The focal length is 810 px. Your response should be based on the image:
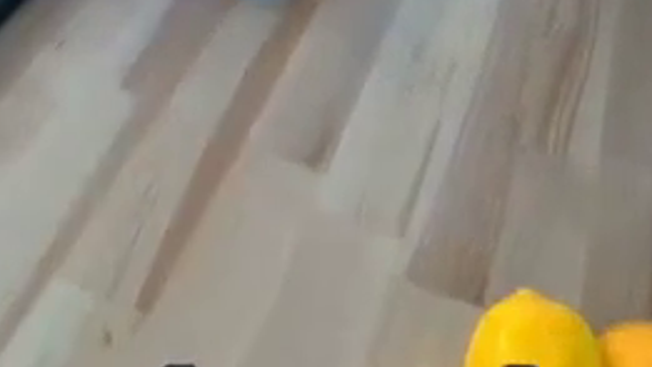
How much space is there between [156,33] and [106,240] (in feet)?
0.473

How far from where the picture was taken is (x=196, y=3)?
0.468m

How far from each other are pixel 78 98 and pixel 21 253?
0.097 metres

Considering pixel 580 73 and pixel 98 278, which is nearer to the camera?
pixel 98 278

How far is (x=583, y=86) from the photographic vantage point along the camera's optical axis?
49.5 centimetres

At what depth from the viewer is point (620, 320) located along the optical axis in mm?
379

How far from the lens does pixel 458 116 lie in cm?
45.2

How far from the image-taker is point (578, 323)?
1.037ft

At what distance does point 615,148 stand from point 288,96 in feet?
0.607

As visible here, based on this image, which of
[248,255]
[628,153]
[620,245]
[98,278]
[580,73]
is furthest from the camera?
[580,73]

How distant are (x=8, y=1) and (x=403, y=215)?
9.20 inches

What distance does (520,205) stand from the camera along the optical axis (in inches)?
16.36

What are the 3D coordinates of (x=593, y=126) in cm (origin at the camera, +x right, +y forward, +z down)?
(15.1, 47.2, -3.1)

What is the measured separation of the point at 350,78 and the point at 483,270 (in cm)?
13.6

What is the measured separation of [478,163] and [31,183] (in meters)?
0.223

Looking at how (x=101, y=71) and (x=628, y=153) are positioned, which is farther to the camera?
(x=628, y=153)

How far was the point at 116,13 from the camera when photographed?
0.448 meters

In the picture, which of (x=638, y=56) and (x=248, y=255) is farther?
(x=638, y=56)

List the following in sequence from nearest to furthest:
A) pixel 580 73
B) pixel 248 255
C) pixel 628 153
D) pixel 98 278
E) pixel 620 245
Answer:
1. pixel 98 278
2. pixel 248 255
3. pixel 620 245
4. pixel 628 153
5. pixel 580 73

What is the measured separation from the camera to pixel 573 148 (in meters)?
0.454

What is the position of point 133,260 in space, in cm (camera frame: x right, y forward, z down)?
(-8.3, 34.2, 3.3)

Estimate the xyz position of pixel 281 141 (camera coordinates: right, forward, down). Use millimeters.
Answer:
(-23, 411, -21)

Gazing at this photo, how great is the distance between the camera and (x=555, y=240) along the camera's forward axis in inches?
15.92
